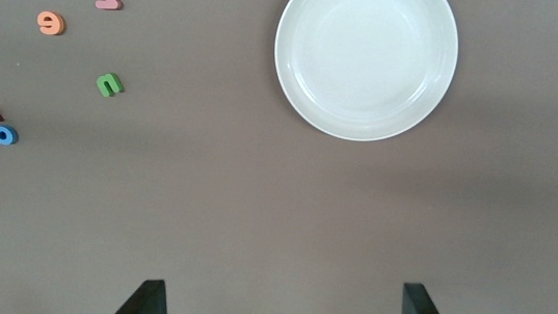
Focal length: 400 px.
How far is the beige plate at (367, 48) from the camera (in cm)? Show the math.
Real size ≈ 19.7 cm
Edge pixels: (274, 48), (457, 48)
Size in the image = 457 − 274 = 183 px
Depth = focal length × real size ÷ size in the image = 400 × 19.7 ÷ 183 = 43.1 cm
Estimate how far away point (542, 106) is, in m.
0.471
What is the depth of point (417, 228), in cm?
53.5
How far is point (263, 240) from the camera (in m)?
0.553
